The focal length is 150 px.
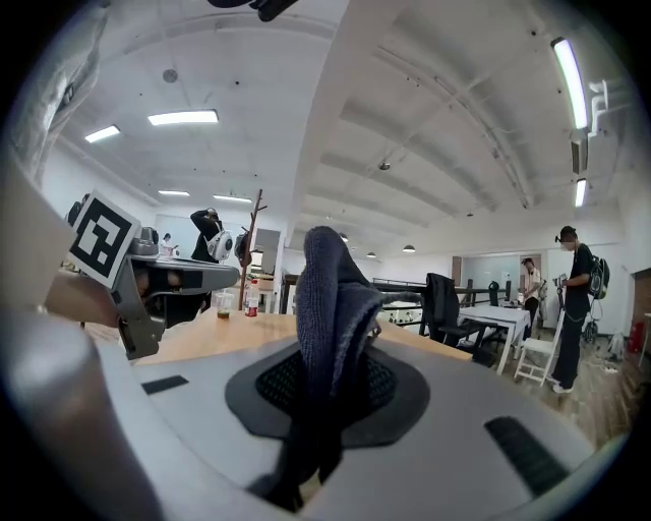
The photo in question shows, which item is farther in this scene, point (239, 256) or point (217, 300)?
point (239, 256)

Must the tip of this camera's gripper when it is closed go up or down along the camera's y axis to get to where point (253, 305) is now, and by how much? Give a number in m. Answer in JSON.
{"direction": "down", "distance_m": 0.184}

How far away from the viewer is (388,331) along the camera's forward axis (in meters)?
0.829

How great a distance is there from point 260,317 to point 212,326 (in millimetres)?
281

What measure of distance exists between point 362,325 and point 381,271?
22.288 ft

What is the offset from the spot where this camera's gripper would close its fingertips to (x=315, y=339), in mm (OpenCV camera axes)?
(0, -10, -29)

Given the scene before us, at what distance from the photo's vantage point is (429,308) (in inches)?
51.61

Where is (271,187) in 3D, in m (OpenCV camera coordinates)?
(-1.807, -2.228, 4.348)

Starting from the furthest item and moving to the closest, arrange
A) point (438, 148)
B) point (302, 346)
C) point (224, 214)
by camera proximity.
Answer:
point (224, 214) > point (438, 148) > point (302, 346)

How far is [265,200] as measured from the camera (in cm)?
505.6

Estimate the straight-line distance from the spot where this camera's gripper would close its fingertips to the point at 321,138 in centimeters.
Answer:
148.1

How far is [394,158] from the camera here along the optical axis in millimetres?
2807

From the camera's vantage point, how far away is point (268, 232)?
17.884 feet

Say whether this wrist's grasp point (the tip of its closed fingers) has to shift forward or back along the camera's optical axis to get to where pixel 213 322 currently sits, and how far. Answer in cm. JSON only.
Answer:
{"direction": "forward", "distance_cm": 48.6}

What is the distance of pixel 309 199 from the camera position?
16.101 ft

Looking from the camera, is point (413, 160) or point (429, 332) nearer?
point (429, 332)

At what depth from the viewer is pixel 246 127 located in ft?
7.303

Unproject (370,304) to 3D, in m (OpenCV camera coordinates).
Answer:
(0.024, 0.027, 0.087)

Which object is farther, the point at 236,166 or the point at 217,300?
the point at 236,166

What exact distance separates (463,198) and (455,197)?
0.888 feet

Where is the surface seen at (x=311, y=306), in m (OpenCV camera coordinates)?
(-0.010, 0.026, 0.082)

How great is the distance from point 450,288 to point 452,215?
484.7 cm

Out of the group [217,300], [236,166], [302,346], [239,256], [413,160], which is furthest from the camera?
[236,166]

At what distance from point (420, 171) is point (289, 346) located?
4234mm

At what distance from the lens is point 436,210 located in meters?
4.495

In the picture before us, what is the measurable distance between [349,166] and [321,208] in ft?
7.358

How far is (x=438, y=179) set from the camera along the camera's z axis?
10.228 feet
